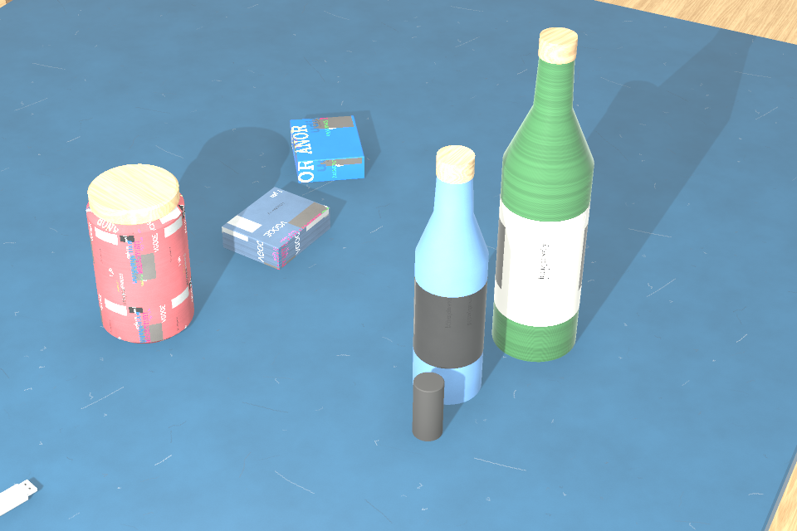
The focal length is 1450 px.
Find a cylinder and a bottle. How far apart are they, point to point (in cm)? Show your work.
Cylinder: pixel (427, 406), depth ≈ 117.2 cm
Bottle: pixel (544, 215), depth ≈ 118.9 cm
Gap across the image ≈ 18.3 cm
Depth gap = 118.9 − 117.2 = 1.7 cm
Distance = √(gap across the image² + depth gap²) = √(18.3² + 1.7²) = 18.4 cm
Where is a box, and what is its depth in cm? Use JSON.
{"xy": [276, 227], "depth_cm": 140.0}
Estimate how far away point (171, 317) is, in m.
1.284
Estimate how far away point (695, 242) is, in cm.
143.3
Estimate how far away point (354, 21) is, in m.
1.818
